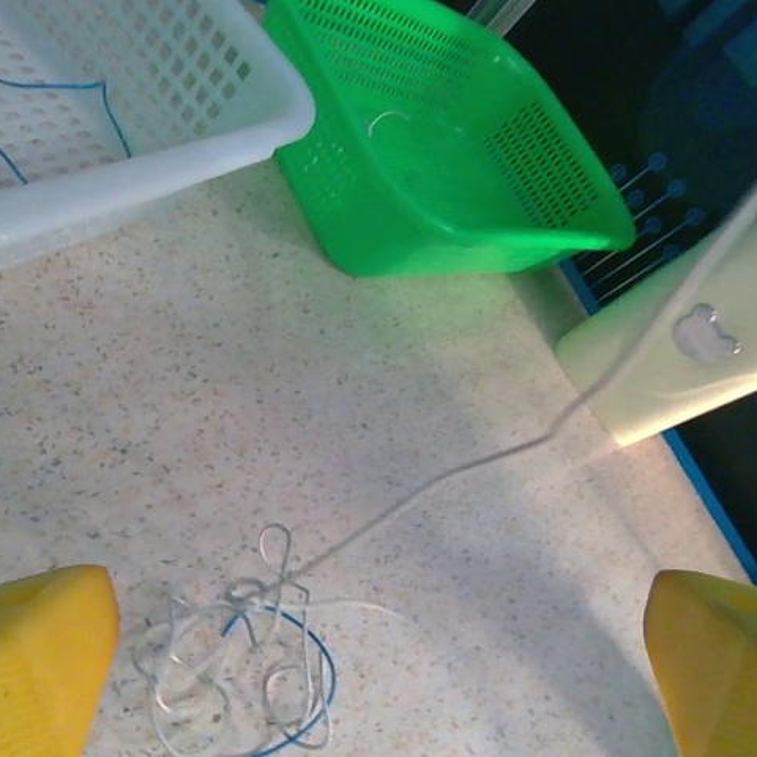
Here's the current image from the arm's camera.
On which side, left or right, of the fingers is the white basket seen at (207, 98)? left
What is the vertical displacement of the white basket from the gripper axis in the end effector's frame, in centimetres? 5.7 up
